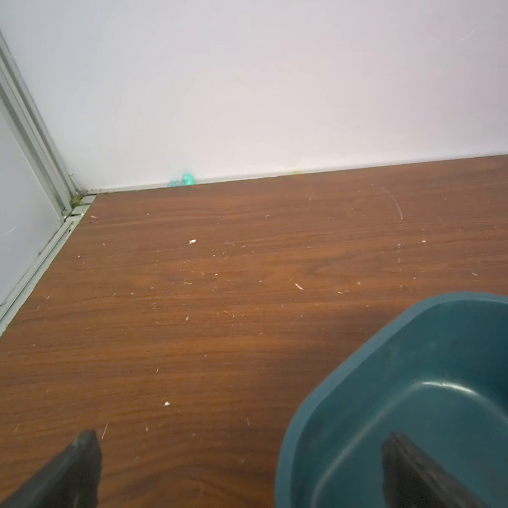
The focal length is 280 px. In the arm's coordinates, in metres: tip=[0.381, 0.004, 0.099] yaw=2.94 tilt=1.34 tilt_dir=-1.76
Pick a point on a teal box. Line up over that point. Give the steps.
Teal box: pixel (491, 396)
Spot straight below the gripper: (250, 496)
Gap right in the picture ≈ 0.146 m
Gap up in the picture ≈ 0.040 m
Picture right, in the arm's axes = (cos(yaw), sin(yaw)) = (cos(2.94), sin(2.94)) = (-0.980, 0.200)
Picture up, in the arm's axes = (-sin(yaw), cos(yaw)) = (-0.200, -0.980)
Move = gap right × picture right + gap up × picture up = 0.146 × (-0.980, 0.200) + 0.040 × (-0.200, -0.980) = (-0.151, -0.010) m
Target = tip + move = (0.381, 0.004) + (-0.151, -0.010) = (0.230, -0.006) m
Distance to move = √((-0.151)² + (-0.010)²) = 0.151 m
Lined up before moving (within 0.02 m)? 0.151 ≥ 0.02, so no
